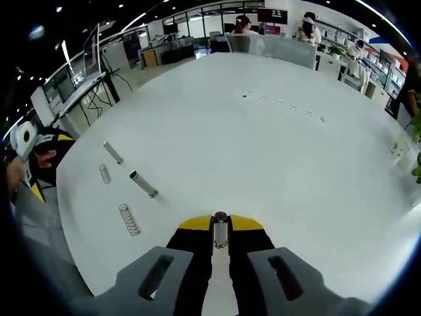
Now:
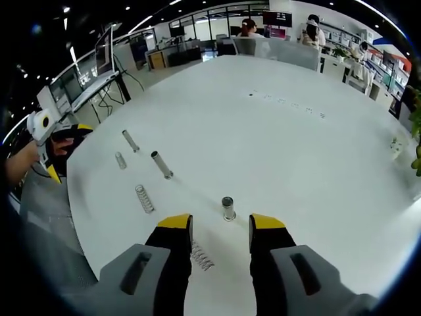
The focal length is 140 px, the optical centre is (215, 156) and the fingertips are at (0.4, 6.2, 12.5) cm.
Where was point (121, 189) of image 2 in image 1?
[106, 206]
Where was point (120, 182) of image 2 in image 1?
[105, 198]
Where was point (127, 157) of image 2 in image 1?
[111, 170]
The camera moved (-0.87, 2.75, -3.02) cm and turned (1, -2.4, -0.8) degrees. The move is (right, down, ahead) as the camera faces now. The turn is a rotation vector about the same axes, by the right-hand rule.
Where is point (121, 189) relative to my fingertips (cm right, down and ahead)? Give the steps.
Same point in image 1: (106, 206)
Lens distortion: too large to triangulate
Depth by eye ≈ 21.9 cm
Right of the camera ≈ -18.1 cm
Down from the camera ≈ 6.3 cm
Offset = (right, down, depth) - fingertips = (-18.1, 6.3, 21.9) - (0.4, 6.2, 12.5) = (-18.5, 0.1, 9.4) cm
Would the fingertips close on that exact spot? no
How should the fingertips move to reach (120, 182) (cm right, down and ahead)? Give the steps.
Same point in image 1: (105, 198)
Lens distortion: too large to triangulate
Depth by eye ≈ 23.0 cm
Right of the camera ≈ -19.0 cm
Down from the camera ≈ 5.3 cm
Offset = (right, down, depth) - fingertips = (-19.0, 5.3, 23.0) - (0.4, 6.2, 12.5) = (-19.4, -0.9, 10.5) cm
Would the fingertips close on that exact spot? no
